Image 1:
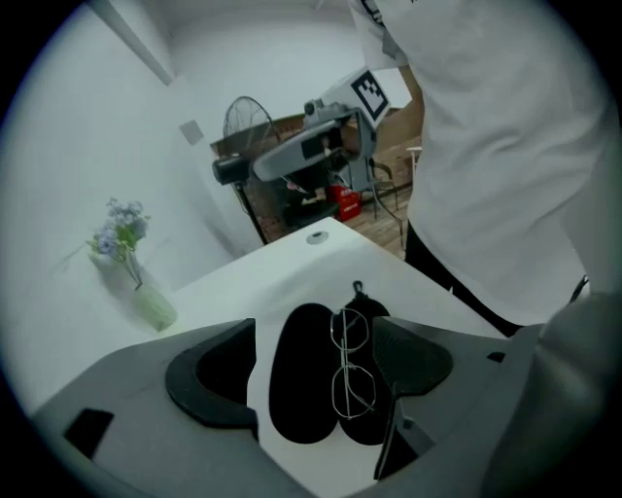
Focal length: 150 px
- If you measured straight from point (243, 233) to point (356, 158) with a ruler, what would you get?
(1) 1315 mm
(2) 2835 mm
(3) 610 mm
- 1
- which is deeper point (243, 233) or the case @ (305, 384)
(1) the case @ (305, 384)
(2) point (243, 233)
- 2
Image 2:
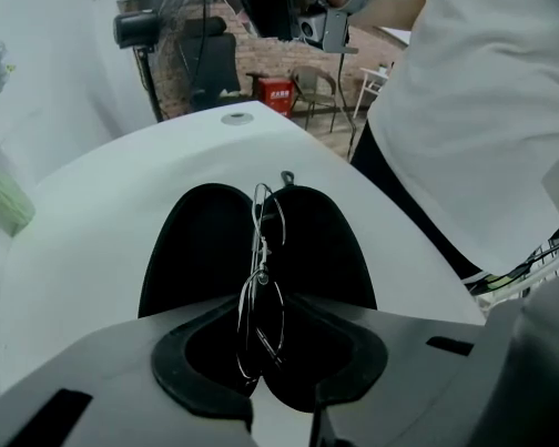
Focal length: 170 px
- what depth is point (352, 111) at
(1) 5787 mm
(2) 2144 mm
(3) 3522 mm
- 2
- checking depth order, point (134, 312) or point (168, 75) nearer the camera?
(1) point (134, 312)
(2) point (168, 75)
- 1
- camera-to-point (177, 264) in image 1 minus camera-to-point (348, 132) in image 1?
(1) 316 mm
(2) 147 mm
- 1
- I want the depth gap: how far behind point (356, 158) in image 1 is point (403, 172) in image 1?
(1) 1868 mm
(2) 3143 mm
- 1
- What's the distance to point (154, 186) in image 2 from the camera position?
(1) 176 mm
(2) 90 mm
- 1
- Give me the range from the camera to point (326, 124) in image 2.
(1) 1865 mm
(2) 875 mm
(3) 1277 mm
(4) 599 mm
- 1
